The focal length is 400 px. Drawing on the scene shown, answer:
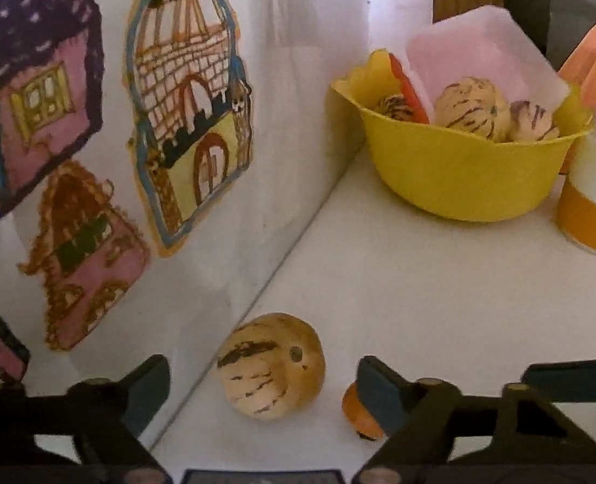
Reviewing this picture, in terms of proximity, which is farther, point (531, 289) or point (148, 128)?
point (531, 289)

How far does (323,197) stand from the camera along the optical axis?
333 millimetres

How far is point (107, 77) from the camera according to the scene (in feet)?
0.319

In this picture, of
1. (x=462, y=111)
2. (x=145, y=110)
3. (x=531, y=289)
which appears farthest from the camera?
(x=531, y=289)

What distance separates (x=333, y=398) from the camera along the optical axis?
191 mm

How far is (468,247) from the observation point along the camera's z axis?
28.5 centimetres

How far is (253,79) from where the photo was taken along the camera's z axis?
0.606 ft

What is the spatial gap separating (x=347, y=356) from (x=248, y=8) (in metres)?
0.187

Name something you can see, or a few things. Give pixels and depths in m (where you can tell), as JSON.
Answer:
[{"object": "white table", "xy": [447, 322], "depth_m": 0.229}, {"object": "paper-covered wall", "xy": [204, 105], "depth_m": 0.150}, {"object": "yellow bowl", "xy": [465, 176], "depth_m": 0.252}, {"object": "small orange fruit", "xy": [353, 414]}]

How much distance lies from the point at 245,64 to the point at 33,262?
0.132 m

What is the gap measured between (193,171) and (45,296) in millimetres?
77

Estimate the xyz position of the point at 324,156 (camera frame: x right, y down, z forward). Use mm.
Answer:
(22, -69, 319)

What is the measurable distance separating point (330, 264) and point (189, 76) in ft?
0.553

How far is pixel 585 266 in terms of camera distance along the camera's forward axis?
10.38 inches

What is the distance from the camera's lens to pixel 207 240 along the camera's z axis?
171mm

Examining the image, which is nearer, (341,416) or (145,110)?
(145,110)

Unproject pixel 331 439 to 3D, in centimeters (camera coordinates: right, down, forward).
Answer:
(1.7, 9.3, 17.2)

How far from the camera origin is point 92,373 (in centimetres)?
11.5
